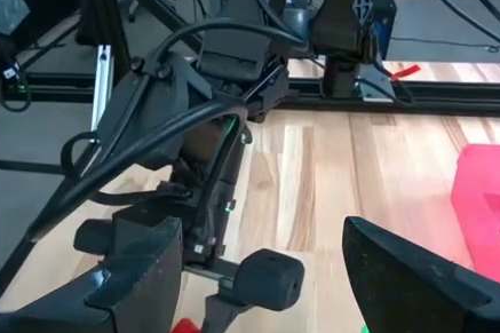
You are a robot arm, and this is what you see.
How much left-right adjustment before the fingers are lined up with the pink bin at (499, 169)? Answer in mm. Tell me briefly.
294 mm to the right, more or less.

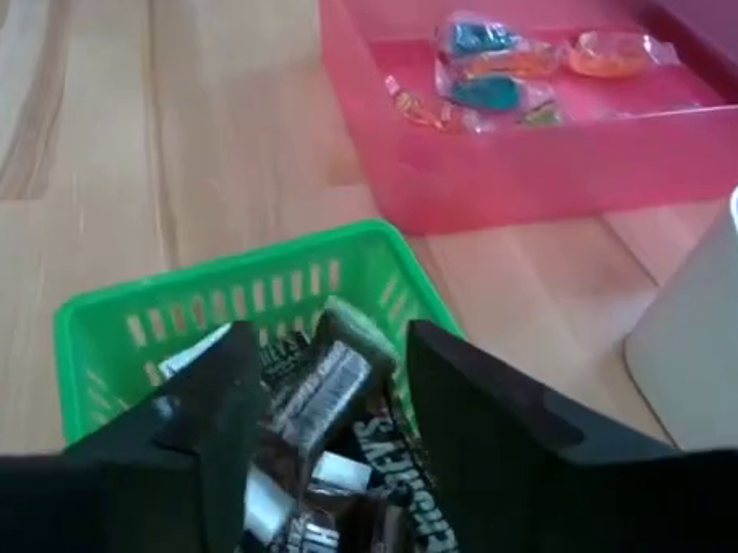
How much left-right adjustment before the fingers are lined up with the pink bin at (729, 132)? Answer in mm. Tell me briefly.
177 mm to the right, more or less.

